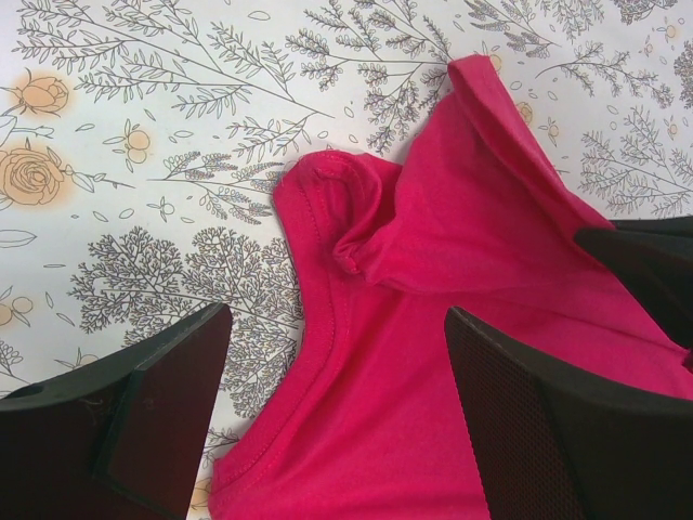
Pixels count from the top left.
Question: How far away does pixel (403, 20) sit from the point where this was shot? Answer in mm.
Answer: Approximately 251 mm.

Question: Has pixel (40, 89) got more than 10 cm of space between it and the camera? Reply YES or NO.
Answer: YES.

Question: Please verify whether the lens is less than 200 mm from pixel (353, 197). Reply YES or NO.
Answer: NO.

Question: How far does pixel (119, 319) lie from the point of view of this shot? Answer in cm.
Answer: Approximately 21.5 cm.

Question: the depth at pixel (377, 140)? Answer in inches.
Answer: Approximately 9.9 in.

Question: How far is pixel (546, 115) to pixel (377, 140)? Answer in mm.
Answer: Approximately 127 mm.

